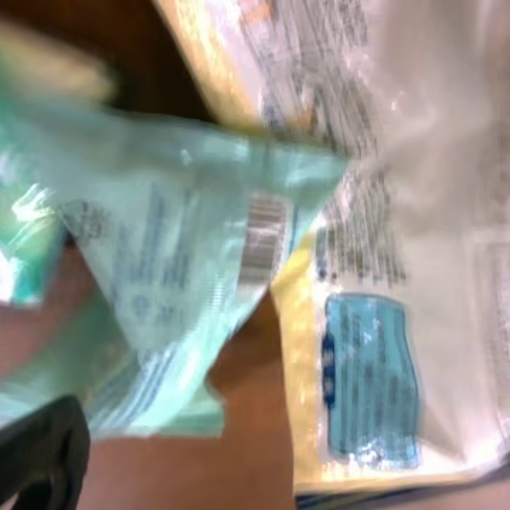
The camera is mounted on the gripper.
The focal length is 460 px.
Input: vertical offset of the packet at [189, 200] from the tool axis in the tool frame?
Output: up: 3.3cm
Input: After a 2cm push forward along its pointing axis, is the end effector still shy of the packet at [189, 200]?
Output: yes
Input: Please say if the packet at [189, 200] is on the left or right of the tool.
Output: left
